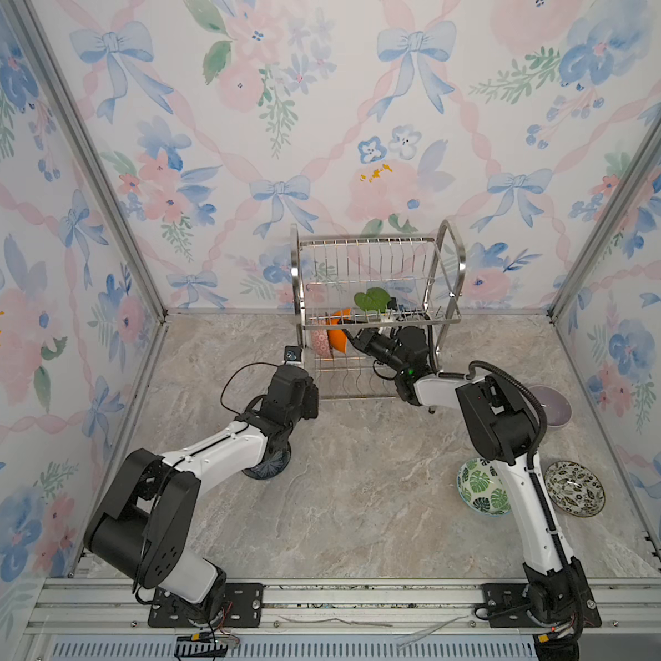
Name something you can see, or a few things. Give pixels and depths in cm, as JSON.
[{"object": "white bowl orange outside", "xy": [337, 338], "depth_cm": 99.6}, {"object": "stainless steel dish rack", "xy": [341, 288], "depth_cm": 120.8}, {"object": "green leaf pattern bowl", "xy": [478, 483], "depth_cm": 89.6}, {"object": "lilac bowl", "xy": [558, 411], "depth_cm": 96.9}, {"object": "aluminium base rail", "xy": [660, 607], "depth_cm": 77.0}, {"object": "dark blue patterned bowl", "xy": [274, 462], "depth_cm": 91.1}]
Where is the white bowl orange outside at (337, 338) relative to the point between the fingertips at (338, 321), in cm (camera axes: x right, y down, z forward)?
-0.3, 4.1, -0.1
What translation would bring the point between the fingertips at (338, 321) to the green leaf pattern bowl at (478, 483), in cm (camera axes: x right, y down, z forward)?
30.1, 36.0, -10.0
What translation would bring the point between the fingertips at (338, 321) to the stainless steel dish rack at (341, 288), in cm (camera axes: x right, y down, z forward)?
1.0, -11.2, 21.1
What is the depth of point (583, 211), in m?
1.021
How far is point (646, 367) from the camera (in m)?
0.913
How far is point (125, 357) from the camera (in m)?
1.092
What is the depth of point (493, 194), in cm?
98.9
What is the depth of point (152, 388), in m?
1.072
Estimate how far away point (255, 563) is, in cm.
80.4
